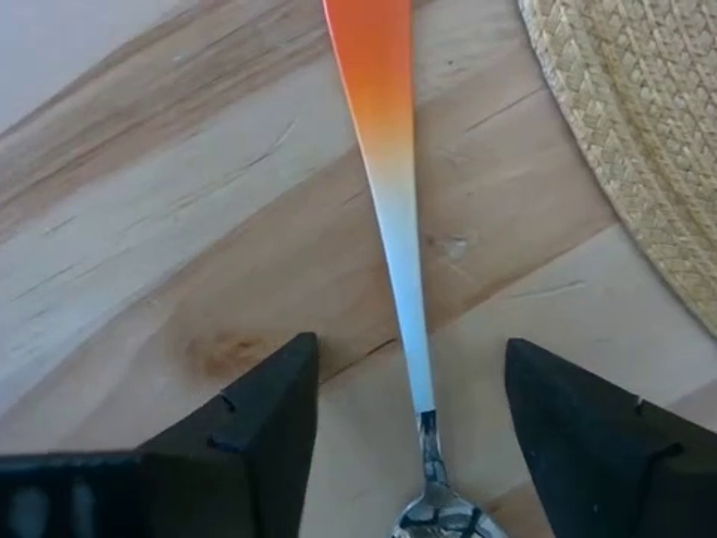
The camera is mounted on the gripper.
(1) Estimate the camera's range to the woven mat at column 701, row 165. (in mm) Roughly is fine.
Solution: 95 millimetres
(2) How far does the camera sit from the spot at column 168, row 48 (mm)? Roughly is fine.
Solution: 100 millimetres
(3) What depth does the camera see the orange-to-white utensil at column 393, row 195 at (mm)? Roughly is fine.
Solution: 100 millimetres
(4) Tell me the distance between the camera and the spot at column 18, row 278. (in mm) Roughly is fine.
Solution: 113 millimetres
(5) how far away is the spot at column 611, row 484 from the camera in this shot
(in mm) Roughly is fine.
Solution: 66 millimetres
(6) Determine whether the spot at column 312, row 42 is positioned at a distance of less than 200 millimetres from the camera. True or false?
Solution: True
